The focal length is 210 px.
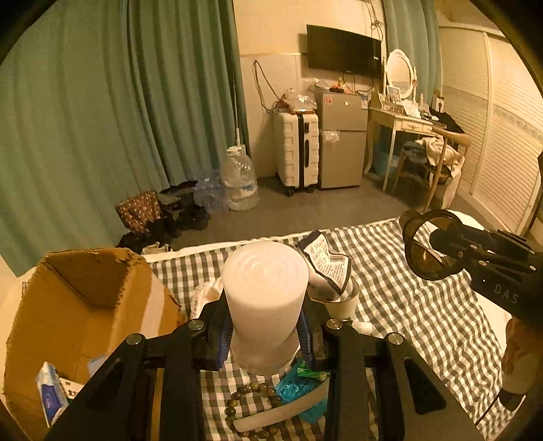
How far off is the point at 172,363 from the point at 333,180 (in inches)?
66.20

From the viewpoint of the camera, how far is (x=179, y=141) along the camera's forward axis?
1611mm

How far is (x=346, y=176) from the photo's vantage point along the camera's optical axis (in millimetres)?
1550

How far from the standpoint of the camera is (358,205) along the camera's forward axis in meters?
1.451

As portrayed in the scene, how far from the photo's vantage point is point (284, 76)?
1.332 meters

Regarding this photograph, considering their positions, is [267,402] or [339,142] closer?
[267,402]

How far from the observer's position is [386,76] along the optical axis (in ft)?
3.925

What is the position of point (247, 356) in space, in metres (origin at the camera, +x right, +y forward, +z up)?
(-0.008, 0.099, -0.067)

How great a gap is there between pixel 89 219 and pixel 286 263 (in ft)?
3.888

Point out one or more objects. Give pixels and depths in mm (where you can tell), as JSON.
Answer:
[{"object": "tissue pack", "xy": [51, 390]}, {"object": "white bowl", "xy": [339, 302], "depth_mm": 220}, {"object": "checked bedspread", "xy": [424, 305], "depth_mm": 238}, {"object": "teal packet", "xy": [299, 390], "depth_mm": 187}, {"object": "printed pouch", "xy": [326, 265], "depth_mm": 246}, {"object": "white plug-in lamp", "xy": [265, 305], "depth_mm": 66}]

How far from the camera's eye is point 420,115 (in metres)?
1.203

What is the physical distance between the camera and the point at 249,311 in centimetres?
6.9

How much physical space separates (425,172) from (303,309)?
7.272 feet

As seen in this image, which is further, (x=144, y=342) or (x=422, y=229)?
(x=422, y=229)

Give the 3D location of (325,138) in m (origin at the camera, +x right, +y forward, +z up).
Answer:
(0.440, 1.320, 0.662)

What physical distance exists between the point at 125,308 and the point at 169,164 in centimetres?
186.5

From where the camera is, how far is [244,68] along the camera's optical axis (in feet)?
4.160

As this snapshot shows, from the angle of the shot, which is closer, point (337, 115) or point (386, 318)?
point (386, 318)
